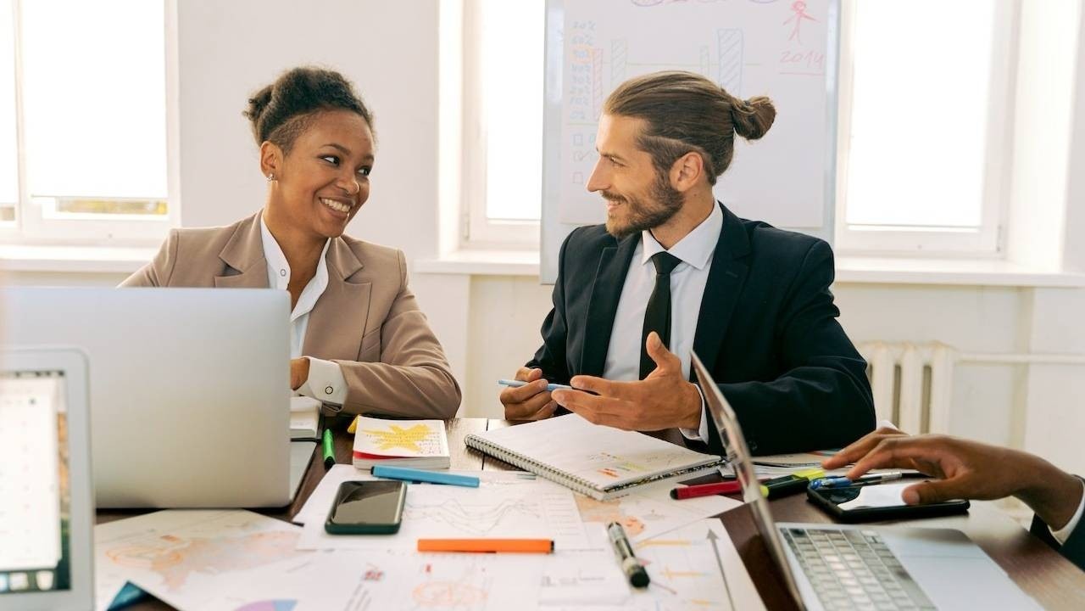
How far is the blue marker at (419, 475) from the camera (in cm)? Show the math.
Opposite edges: (370, 470), (480, 483)
Physical size across the view ≈ 14.4 cm
Size in pixels = √((480 - 370)² + (483 - 470)²) = 111 px
Focal length ≈ 960 px
Depth = focal length × physical size / size in pixels = 960 × 14.4 / 111 = 124.5 cm
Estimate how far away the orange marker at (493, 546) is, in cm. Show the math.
Opposite edges: (416, 545), (554, 545)
Physical size across the view ≈ 14.5 cm
Size in pixels = 554 - 416 = 138 px
Depth = focal length × physical size / size in pixels = 960 × 14.5 / 138 = 100.9 cm
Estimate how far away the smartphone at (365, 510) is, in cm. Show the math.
Opposite edges: (330, 507), (404, 507)
Physical size across the view ≈ 8.5 cm
Size in pixels = 404 - 330 = 74 px
Depth = focal length × physical size / size in pixels = 960 × 8.5 / 74 = 110.3 cm
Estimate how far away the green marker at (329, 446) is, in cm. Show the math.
Opposite edges: (326, 428), (328, 469)
Physical size across the view ≈ 5.8 cm
Size in pixels = √((328 - 326)² + (469 - 428)²) = 41 px
Depth = focal length × physical size / size in pixels = 960 × 5.8 / 41 = 135.8 cm
